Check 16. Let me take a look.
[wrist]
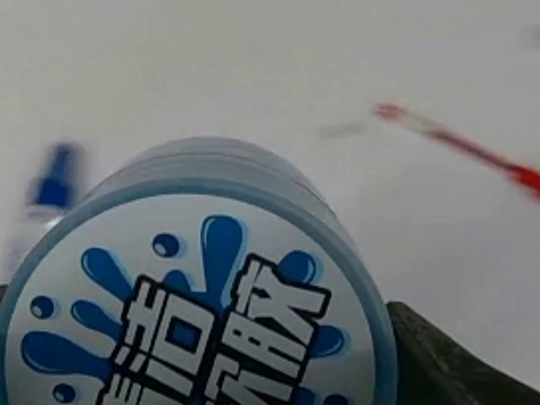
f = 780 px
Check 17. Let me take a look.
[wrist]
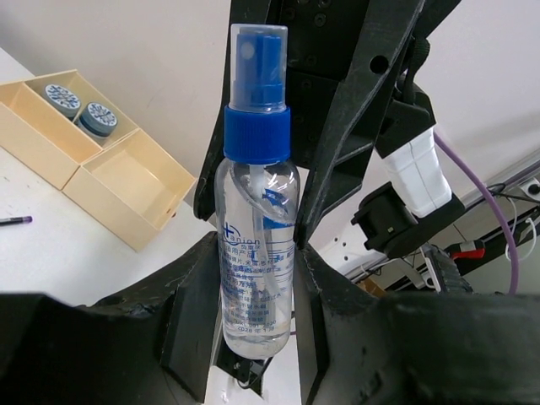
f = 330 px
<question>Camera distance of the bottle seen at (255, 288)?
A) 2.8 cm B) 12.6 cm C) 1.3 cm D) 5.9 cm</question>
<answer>B</answer>
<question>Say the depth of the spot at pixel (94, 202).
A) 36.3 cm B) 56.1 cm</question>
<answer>B</answer>
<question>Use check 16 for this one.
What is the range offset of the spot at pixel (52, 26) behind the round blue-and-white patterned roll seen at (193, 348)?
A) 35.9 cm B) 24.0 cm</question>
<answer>A</answer>
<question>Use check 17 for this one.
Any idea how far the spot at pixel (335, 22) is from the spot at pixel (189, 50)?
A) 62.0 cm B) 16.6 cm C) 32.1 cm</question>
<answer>A</answer>
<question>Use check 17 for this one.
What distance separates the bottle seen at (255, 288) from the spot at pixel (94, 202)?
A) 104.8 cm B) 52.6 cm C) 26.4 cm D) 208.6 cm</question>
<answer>B</answer>
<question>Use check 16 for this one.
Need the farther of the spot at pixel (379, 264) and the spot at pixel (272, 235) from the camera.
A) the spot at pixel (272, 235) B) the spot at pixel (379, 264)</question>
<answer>B</answer>
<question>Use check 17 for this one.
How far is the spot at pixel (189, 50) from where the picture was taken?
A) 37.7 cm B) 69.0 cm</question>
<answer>B</answer>
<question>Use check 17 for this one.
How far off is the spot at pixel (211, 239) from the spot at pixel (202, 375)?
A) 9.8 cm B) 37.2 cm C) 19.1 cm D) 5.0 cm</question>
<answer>D</answer>
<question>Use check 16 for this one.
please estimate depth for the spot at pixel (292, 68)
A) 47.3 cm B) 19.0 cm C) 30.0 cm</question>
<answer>A</answer>
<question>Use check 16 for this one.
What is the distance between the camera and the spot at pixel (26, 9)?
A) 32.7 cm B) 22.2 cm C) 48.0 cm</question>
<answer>C</answer>
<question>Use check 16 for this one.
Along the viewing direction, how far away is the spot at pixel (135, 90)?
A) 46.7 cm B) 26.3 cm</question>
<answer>A</answer>
